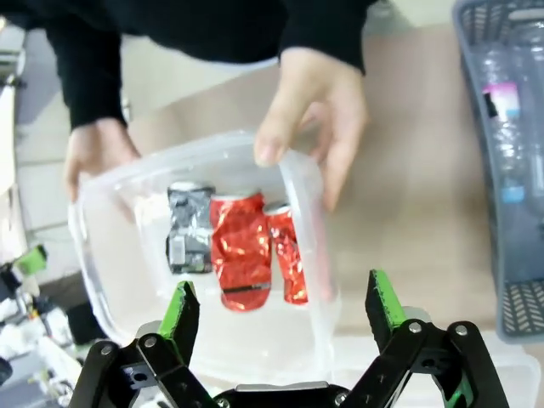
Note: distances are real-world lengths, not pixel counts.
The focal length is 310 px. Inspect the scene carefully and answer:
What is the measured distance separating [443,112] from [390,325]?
0.998ft

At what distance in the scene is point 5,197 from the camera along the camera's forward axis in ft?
4.549

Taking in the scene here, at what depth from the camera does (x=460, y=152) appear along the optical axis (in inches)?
12.11

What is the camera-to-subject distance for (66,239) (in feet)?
6.721

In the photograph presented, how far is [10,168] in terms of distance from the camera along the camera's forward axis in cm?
138.5

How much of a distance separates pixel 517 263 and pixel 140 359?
391 mm

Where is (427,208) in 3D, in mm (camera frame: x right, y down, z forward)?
(184, -2, 338)

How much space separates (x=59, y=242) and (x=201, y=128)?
2.191m

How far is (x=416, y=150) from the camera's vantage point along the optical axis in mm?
333

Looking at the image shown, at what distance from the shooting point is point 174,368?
83mm

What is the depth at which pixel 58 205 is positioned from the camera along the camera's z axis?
2.015m

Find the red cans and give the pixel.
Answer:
(240,250)

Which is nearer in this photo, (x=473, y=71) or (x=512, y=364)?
(x=473, y=71)

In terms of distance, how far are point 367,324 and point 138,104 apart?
1.903m

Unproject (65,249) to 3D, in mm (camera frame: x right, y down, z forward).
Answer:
(-1626, 309, 2025)

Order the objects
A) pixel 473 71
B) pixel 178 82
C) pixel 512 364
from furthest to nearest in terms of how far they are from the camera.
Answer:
pixel 178 82 → pixel 512 364 → pixel 473 71

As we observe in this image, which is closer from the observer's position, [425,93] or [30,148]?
[425,93]

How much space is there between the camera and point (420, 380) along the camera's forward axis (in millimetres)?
366
